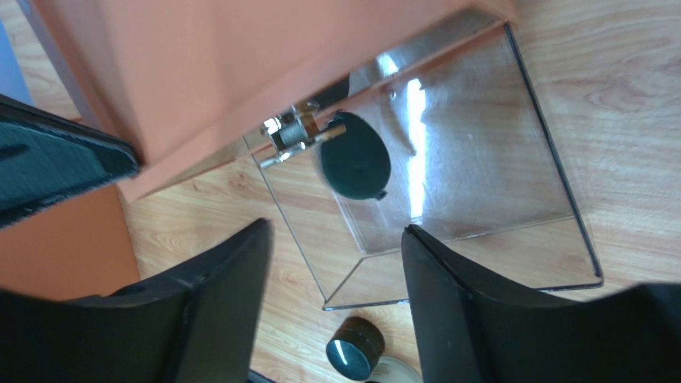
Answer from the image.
viewer distance to the spot at (272, 322):
392 millimetres
relative depth the spot at (525, 26) wrt the spot at (131, 38):
57 millimetres
viewer distance to the spot at (127, 357):
57 millimetres
sensor-to-spot at (553, 75) distance:
181 millimetres
